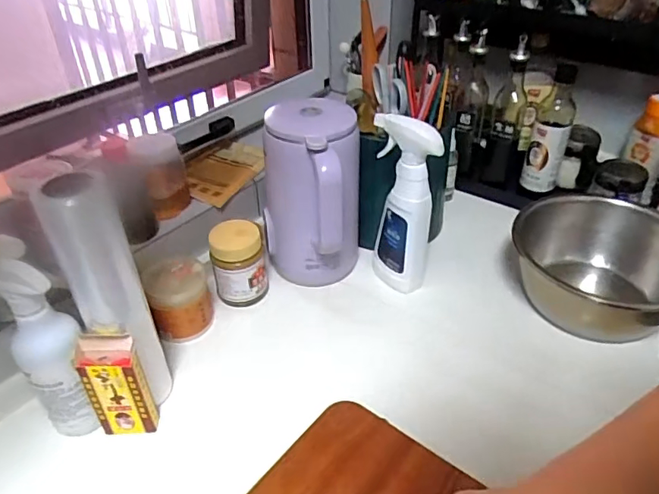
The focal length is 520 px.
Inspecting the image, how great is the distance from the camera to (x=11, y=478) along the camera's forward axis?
598mm

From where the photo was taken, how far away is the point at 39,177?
642 mm

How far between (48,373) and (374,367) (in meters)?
0.389

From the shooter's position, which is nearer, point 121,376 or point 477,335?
point 121,376

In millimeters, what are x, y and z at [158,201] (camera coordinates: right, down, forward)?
(-249, -66, 759)

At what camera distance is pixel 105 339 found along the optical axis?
55.1cm

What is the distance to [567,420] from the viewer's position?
2.209 feet

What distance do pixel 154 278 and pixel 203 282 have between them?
2.62 inches

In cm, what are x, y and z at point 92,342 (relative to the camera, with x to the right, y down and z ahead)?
(-25.1, 10.2, 55.1)

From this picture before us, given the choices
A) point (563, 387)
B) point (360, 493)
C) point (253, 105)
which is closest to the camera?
point (360, 493)

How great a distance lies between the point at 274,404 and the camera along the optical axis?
696 mm

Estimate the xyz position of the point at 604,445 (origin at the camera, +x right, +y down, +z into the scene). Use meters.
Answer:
(0.197, 0.143, 0.372)

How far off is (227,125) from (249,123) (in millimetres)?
72

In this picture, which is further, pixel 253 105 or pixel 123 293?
pixel 253 105

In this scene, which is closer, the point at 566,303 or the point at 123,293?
the point at 123,293

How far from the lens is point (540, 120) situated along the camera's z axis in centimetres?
94.0

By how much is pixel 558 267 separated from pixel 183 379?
1.984ft

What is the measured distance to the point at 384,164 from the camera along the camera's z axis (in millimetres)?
713

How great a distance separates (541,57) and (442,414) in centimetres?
67.3

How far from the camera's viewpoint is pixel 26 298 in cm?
50.5

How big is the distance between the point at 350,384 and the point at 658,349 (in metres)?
0.409

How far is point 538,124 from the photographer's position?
0.906m

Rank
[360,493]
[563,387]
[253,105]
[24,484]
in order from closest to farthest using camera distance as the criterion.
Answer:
[360,493] → [24,484] → [563,387] → [253,105]
